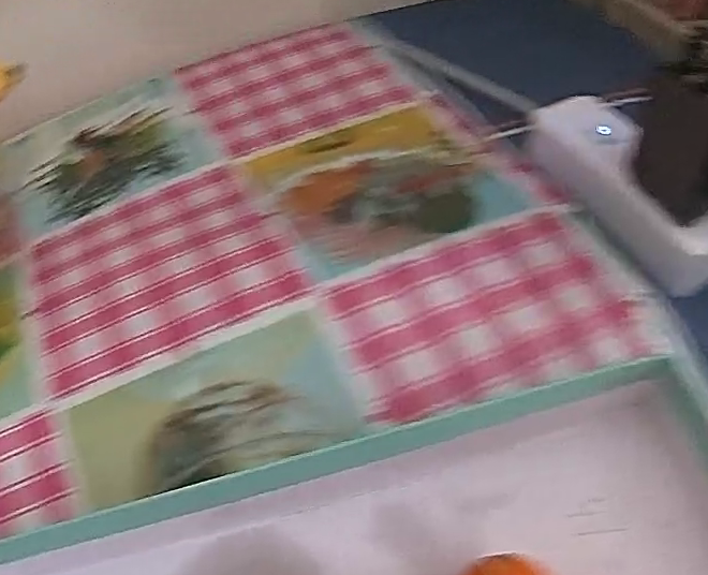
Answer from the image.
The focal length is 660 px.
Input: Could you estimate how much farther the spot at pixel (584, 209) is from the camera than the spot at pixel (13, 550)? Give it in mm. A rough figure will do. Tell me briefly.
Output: 124 millimeters farther.
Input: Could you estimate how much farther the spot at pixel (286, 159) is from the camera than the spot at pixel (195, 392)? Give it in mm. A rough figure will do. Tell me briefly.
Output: 107 millimeters farther.
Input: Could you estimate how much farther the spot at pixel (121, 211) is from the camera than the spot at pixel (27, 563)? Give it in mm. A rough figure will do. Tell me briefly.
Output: 149 millimeters farther.
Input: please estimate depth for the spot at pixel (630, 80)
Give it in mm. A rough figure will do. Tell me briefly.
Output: 420 millimeters or so.
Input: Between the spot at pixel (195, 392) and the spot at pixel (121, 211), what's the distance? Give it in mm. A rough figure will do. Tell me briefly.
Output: They're about 141 millimeters apart.
